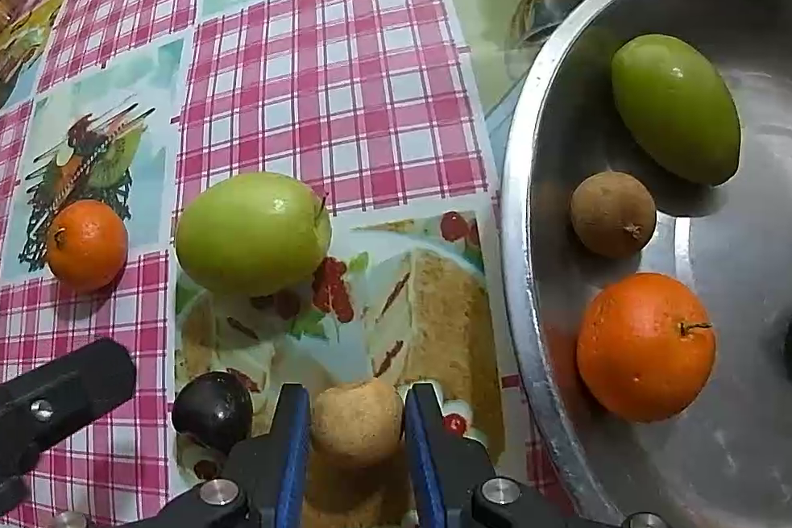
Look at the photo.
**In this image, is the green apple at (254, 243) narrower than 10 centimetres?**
yes

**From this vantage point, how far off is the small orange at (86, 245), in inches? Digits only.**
6.7

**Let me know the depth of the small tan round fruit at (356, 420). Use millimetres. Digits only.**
120

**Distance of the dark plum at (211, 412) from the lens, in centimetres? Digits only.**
14.5

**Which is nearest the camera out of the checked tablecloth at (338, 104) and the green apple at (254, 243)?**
green apple

